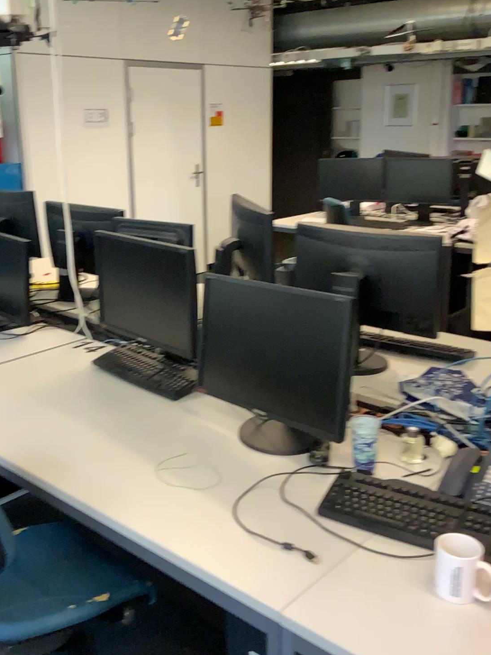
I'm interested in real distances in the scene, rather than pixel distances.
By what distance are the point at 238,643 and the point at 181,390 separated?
34.6 inches

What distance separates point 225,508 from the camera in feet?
5.51

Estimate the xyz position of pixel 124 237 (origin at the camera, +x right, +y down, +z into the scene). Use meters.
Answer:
(-0.41, -0.30, 2.40)

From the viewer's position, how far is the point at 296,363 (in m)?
1.89

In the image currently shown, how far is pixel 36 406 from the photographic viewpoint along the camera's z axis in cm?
224

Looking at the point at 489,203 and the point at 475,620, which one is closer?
the point at 475,620

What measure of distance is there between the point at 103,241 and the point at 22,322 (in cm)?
85

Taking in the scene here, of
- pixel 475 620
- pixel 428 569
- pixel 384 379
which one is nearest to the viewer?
pixel 475 620

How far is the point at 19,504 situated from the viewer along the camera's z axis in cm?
268

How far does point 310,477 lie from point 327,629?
1.79ft

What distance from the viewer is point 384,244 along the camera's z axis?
250 centimetres

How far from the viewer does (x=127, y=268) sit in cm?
241

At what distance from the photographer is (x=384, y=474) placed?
70.8 inches

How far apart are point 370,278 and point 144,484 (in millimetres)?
1119

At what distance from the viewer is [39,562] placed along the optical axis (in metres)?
1.96

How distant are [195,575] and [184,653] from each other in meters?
0.98

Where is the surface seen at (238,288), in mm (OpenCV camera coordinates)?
(-18, -110, 2018)

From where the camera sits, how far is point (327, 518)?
64.3 inches

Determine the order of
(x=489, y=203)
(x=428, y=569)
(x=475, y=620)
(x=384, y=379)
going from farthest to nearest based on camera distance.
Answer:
1. (x=384, y=379)
2. (x=489, y=203)
3. (x=428, y=569)
4. (x=475, y=620)

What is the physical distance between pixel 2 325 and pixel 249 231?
113 cm

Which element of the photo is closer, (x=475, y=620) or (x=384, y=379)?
(x=475, y=620)

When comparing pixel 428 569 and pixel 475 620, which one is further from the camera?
pixel 428 569

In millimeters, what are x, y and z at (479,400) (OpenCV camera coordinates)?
(696, 215, 2198)
